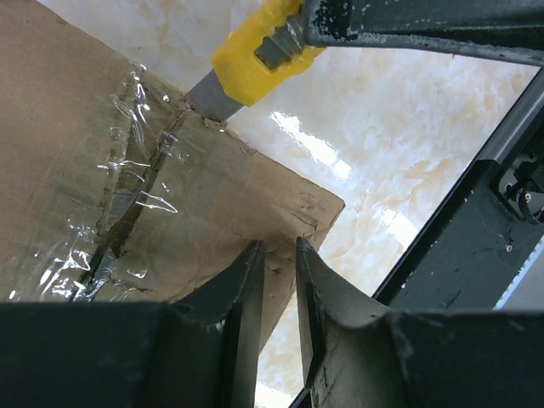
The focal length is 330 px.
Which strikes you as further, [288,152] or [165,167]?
[288,152]

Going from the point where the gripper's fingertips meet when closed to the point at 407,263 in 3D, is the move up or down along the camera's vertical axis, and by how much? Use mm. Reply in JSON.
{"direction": "down", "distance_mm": 36}

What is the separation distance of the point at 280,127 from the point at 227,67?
0.142 metres

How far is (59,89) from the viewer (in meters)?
0.110

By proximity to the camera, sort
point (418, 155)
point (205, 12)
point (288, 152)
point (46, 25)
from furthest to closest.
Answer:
point (418, 155) > point (288, 152) > point (205, 12) > point (46, 25)

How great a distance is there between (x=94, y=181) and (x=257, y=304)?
72mm

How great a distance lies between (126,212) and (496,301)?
0.382 metres

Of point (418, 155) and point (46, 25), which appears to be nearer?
point (46, 25)

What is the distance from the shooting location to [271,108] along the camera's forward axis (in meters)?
0.243

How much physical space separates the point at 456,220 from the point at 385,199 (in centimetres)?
8.4

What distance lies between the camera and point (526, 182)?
1.055 feet

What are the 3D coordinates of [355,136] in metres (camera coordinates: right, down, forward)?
(0.064, -0.055, 0.269)

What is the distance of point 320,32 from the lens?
0.085m

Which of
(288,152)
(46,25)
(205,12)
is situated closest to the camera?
(46,25)

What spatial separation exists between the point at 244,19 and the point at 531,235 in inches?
14.00

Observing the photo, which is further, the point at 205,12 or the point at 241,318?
the point at 205,12

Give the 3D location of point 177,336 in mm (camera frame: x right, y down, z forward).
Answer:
(-11, 15, 38)

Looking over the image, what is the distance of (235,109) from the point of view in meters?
0.127

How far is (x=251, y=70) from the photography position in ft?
0.347

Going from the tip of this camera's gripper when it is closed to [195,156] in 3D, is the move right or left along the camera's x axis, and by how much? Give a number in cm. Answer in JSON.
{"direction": "left", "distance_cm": 3.3}

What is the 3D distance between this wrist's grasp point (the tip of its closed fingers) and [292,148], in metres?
0.122

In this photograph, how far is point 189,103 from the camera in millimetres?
125

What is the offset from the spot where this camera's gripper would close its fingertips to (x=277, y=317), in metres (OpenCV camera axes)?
(0.000, 0.033, 0.005)

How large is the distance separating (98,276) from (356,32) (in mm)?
120

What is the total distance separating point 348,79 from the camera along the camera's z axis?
0.258m

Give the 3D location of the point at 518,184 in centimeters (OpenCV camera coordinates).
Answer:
(23.8, -2.0, 32.4)

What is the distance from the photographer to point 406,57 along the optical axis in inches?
10.69
